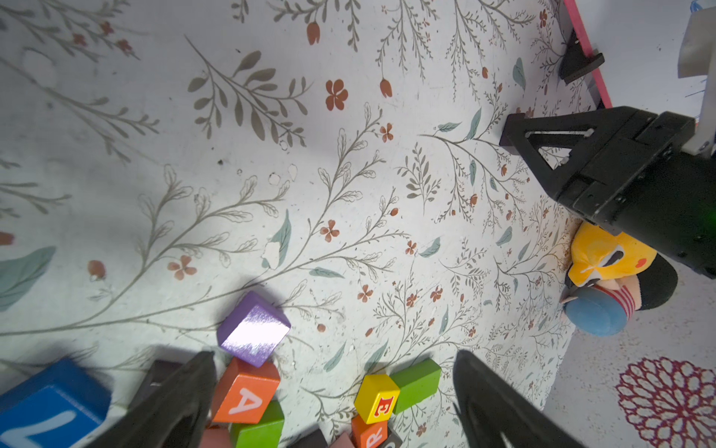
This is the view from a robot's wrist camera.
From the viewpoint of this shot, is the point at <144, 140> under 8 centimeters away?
no

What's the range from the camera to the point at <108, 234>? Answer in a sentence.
The camera is 11.2 centimeters from the point at <108, 234>.

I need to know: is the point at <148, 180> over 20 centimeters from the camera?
no

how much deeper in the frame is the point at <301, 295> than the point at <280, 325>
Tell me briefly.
2.2 centimeters.

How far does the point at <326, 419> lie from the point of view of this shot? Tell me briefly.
Looks like 21.0 centimeters.

